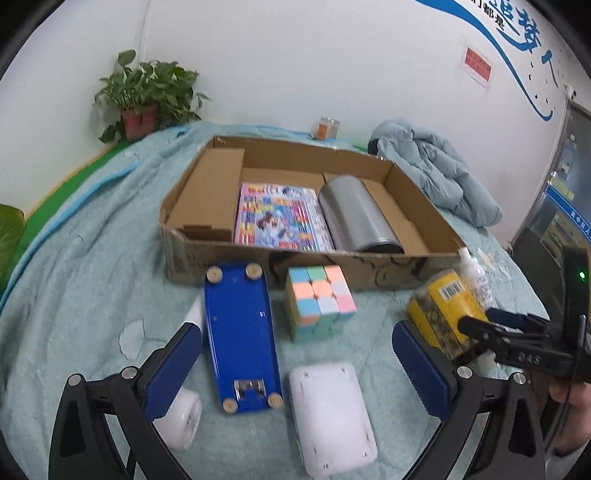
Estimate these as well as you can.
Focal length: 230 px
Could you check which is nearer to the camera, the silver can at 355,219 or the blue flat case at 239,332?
The blue flat case is closer to the camera.

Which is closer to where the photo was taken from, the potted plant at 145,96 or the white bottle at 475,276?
The white bottle is nearer the lens.

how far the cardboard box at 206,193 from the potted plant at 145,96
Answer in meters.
roughly 0.566m

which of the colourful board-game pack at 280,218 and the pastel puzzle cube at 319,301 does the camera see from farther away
I'd go with the colourful board-game pack.

